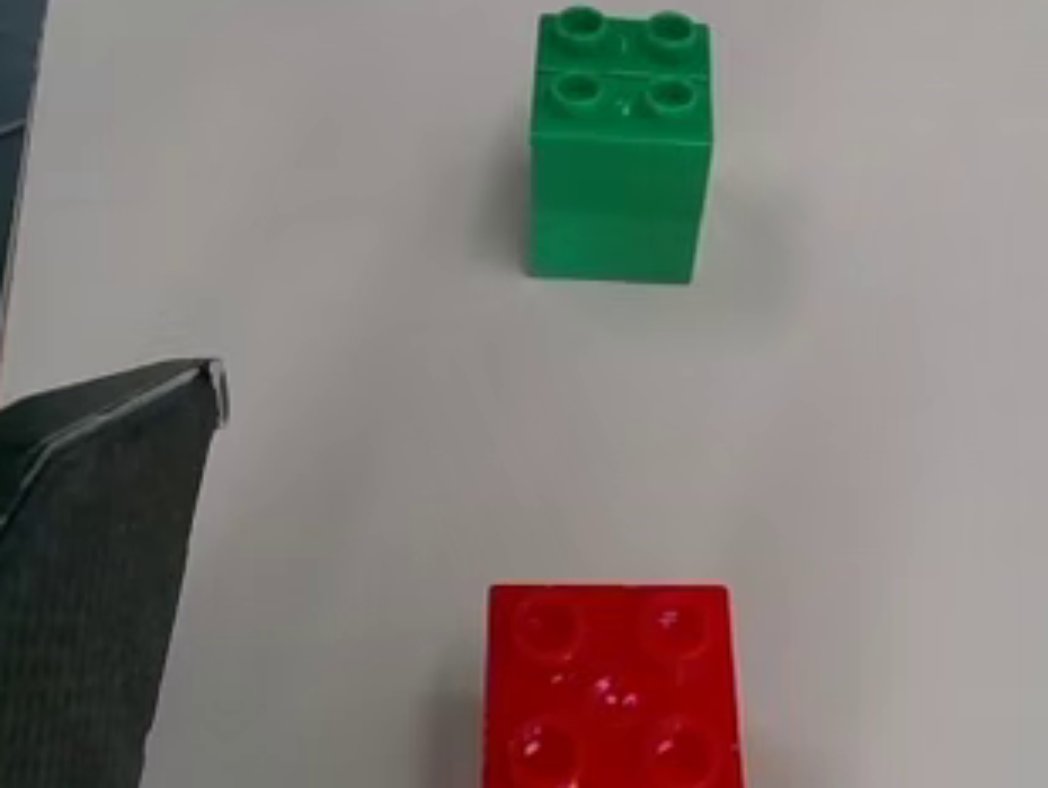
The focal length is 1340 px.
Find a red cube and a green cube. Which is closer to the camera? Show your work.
Red cube: at (616, 738), depth ≈ 15.3 cm
Green cube: at (620, 136), depth ≈ 21.8 cm
Depths: 15.3 < 21.8
Answer: red cube
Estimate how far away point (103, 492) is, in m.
0.08
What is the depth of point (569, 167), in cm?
22.3
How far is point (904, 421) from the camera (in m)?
0.23
